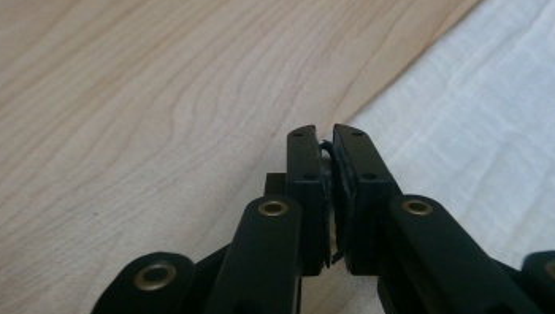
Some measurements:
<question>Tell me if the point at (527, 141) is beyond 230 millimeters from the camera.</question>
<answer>no</answer>
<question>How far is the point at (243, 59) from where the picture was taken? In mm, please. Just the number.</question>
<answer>137</answer>
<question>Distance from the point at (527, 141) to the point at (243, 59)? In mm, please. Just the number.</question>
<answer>113</answer>
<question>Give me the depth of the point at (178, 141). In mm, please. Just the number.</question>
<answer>126</answer>
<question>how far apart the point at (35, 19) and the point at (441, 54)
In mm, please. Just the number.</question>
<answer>165</answer>
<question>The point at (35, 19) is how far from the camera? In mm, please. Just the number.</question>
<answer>145</answer>
